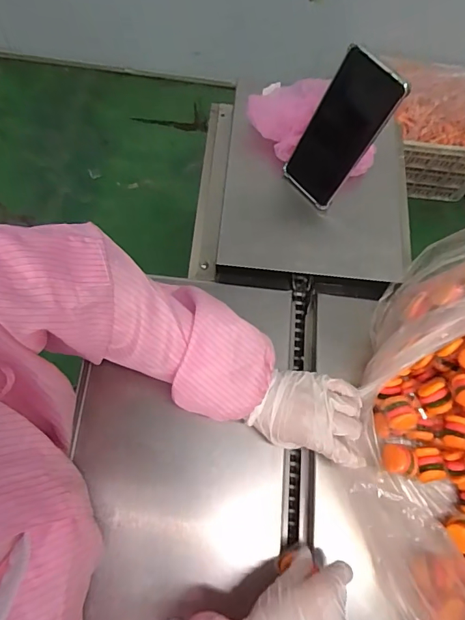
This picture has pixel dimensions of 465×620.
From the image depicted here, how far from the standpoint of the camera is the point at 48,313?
0.319m

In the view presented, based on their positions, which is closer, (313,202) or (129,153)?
(313,202)

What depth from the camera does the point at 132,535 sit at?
43.7 centimetres

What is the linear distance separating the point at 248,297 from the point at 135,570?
0.322m

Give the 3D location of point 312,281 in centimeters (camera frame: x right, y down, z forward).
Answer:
(10.6, -3.7, 56.2)

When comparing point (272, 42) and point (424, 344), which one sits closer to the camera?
point (424, 344)

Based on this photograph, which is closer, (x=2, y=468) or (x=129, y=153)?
(x=2, y=468)

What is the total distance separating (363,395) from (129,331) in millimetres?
253

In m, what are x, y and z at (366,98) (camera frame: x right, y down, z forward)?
(0.141, -0.222, 0.449)

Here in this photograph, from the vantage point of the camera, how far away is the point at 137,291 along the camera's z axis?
401 mm

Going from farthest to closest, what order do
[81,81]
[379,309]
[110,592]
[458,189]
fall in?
[81,81] > [458,189] > [379,309] > [110,592]

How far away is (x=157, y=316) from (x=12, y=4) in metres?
1.479

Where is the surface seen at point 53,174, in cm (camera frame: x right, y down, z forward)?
(-65.4, -49.7, 157.1)

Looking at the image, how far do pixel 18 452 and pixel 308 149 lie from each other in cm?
44.1

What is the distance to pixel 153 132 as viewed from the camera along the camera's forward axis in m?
1.605

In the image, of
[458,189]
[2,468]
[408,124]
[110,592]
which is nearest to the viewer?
[2,468]

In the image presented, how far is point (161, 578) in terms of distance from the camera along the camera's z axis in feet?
1.387

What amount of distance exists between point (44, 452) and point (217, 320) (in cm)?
19.0

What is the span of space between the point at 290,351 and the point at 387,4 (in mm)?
1415

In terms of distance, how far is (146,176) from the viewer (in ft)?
5.028

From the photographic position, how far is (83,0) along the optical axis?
1266mm

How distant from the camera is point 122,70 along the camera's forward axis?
64.12 inches

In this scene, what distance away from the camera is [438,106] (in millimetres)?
1241
